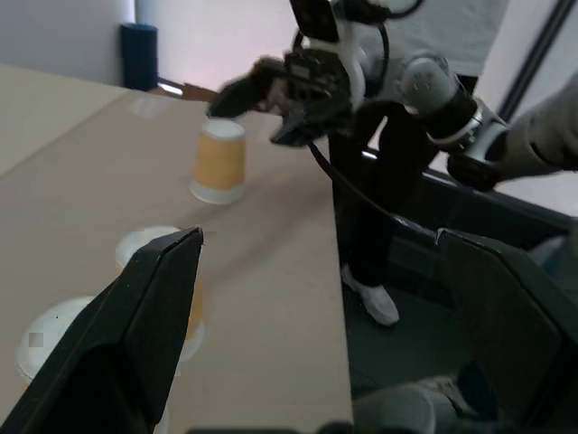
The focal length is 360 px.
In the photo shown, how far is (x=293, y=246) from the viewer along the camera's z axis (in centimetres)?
39.1

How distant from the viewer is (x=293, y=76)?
1.045ft

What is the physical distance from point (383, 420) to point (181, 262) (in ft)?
1.391

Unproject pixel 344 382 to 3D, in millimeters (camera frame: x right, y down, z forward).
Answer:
(41, 123, 268)

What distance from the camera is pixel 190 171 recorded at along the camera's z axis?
1.589 ft

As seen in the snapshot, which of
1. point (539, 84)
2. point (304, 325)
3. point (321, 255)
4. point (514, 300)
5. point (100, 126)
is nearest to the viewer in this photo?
point (514, 300)

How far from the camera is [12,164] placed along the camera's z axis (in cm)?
42.2

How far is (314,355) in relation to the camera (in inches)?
11.16

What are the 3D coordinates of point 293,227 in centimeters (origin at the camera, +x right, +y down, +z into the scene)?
(0.5, 0.9, 41.9)

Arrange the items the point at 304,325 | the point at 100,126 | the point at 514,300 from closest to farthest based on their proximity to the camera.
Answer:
the point at 514,300
the point at 304,325
the point at 100,126

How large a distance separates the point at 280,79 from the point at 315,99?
0.171ft

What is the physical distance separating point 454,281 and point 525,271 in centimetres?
2.3

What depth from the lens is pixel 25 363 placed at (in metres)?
0.167

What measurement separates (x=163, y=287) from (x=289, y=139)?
25.9cm

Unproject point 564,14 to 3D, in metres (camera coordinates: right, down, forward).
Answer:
(0.778, -0.585, 1.004)

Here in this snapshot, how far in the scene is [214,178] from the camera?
0.416 meters

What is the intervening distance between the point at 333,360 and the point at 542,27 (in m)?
1.231

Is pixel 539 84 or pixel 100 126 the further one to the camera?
pixel 539 84

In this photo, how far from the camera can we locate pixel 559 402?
0.062 m

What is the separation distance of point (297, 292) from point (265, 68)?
214 mm

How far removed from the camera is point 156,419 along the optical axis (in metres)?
0.071

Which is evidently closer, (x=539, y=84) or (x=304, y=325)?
(x=304, y=325)

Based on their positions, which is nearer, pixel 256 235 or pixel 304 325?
pixel 304 325
